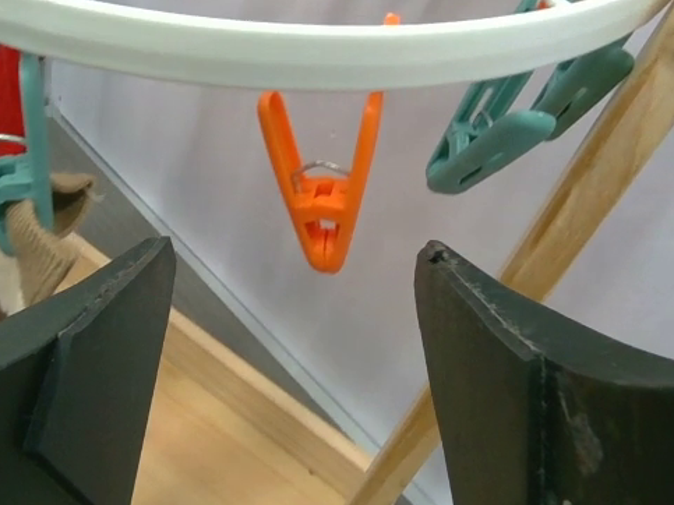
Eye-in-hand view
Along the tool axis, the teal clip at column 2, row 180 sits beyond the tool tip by 0.8 inches.
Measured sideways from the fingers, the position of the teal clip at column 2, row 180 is 3.0 inches to the left.
